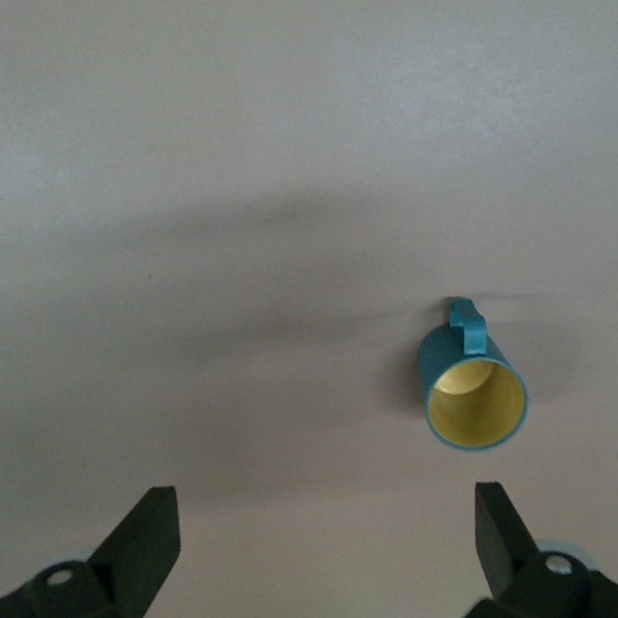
(1) How far must the end effector move forward until its tips are level with the handle at <466, 317>? In millimetres, please. A rough figure will do.
Solution: Around 244 mm.
(2) In this wrist-cam shot, is the handle at <466, 317> on the left or the right side of the fingers?
Solution: Right.
(3) Estimate the left/right move needed to align the gripper with the dark teal handled cup at <473, 390>. In millimetres, please. A rough figure will do.
Solution: 121 mm right.
(4) In the picture from the camera on the wrist, what's the up/down difference between the handle at <466, 317> and the gripper's direction line? In millimetres, please. A rough figure will do.
Solution: 23 mm up.
